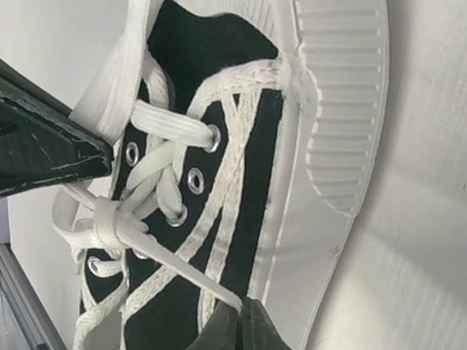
[request] tcp to the shoe at (237, 95) along the approach axis, how far
Round it. Reply in plain English.
[reply] 4 centimetres more.
